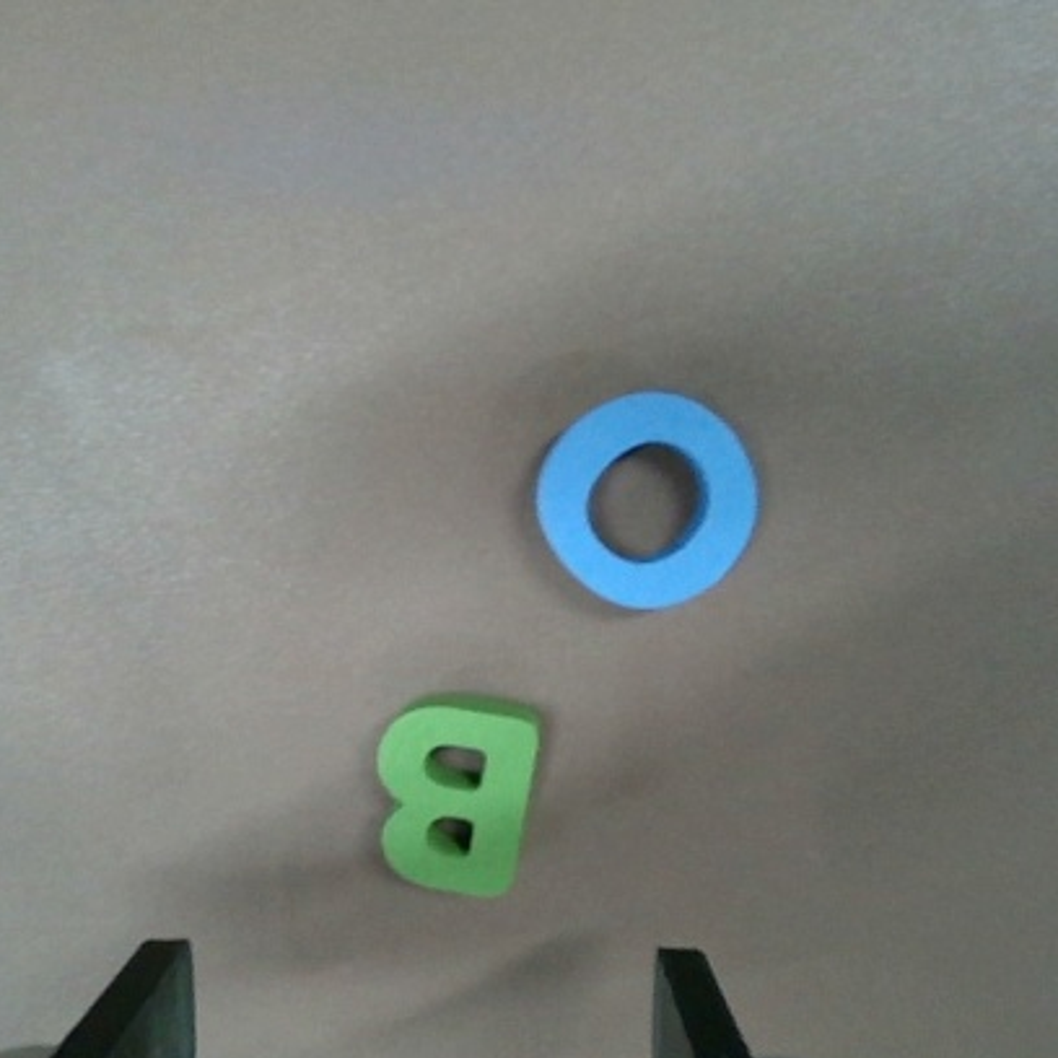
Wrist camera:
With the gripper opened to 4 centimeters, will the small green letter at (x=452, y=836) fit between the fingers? Yes
